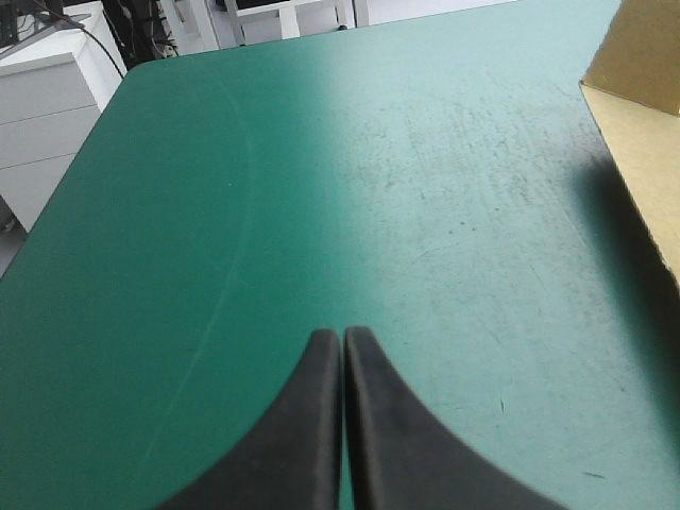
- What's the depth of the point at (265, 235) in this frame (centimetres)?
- roughly 42.1 cm
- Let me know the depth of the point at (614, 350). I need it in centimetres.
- roughly 30.0 cm
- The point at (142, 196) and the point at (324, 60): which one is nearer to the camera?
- the point at (142, 196)
